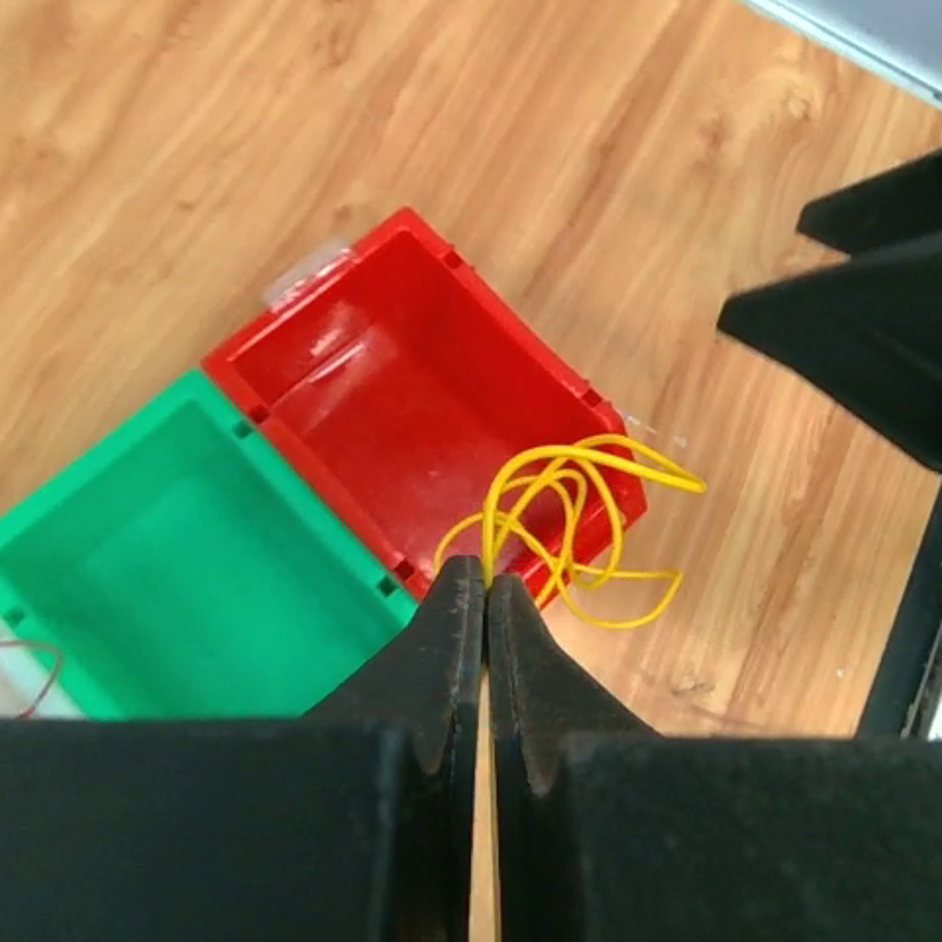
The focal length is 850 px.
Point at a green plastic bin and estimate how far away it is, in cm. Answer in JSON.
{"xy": [171, 564], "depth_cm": 40.7}
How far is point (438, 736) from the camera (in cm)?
7.5
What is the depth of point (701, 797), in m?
0.033
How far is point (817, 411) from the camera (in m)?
0.480
